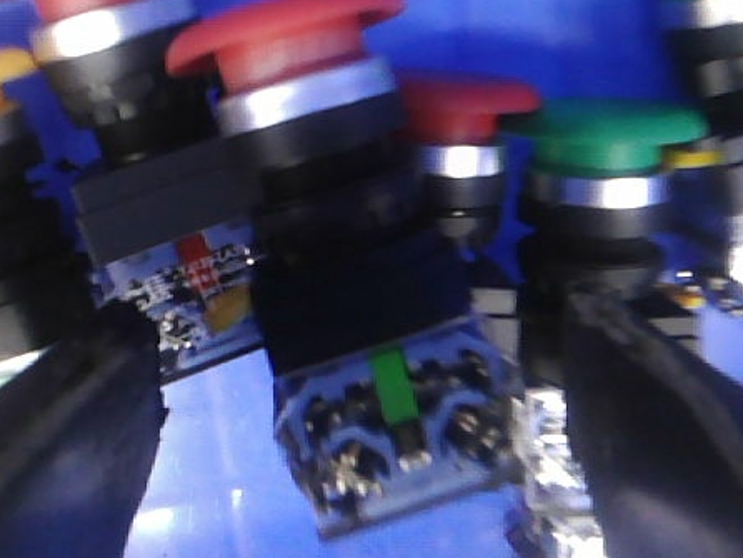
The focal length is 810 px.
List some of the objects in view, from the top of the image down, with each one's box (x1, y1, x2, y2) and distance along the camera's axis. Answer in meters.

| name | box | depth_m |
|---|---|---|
| red push button switch | [400, 72, 540, 145] | 0.140 |
| green push button switch | [505, 98, 708, 178] | 0.144 |
| green push button switch | [370, 348, 420, 426] | 0.119 |

